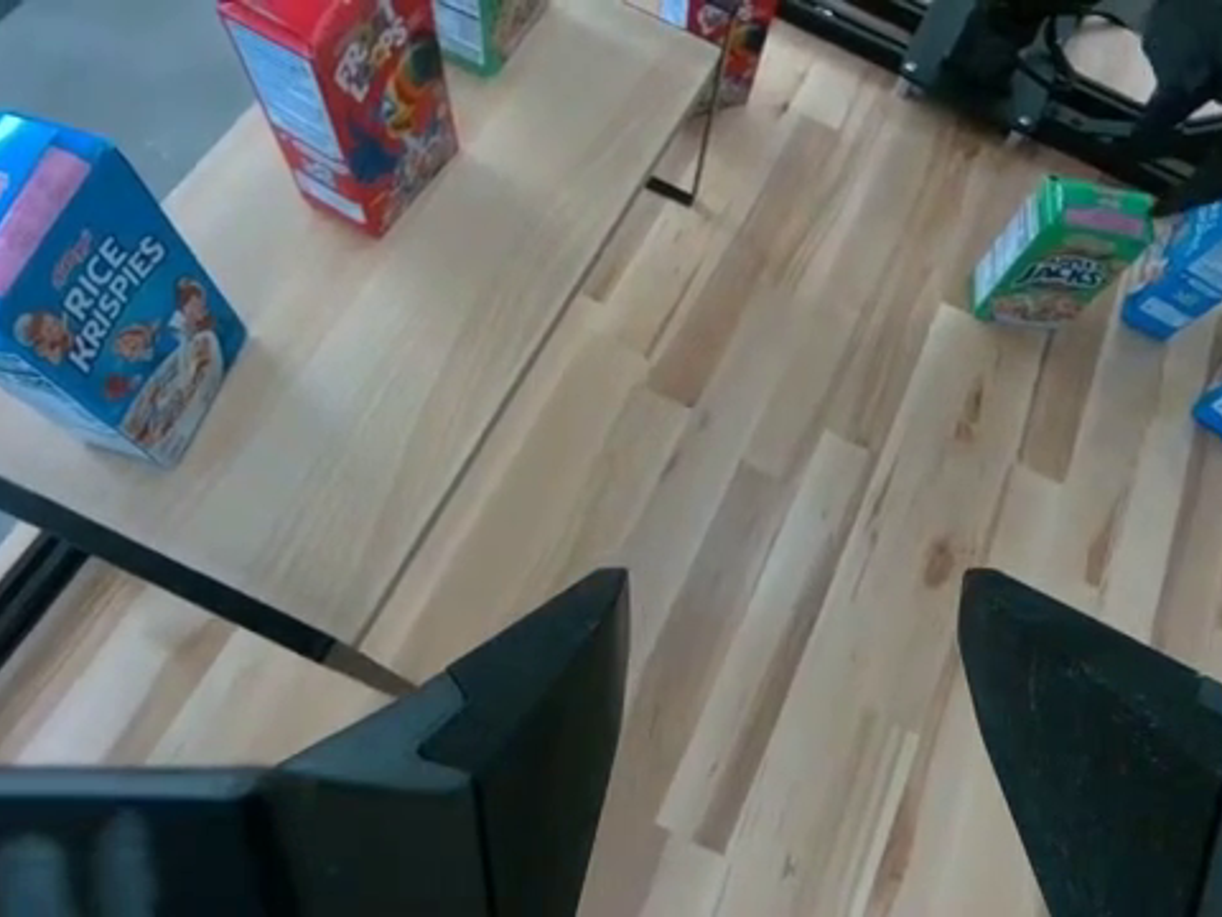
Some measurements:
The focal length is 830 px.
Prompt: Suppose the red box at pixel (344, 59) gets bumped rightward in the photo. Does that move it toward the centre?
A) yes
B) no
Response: A) yes

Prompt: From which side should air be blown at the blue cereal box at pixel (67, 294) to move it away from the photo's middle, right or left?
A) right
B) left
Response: A) right

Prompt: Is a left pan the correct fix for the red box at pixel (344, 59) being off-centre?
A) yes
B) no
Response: A) yes

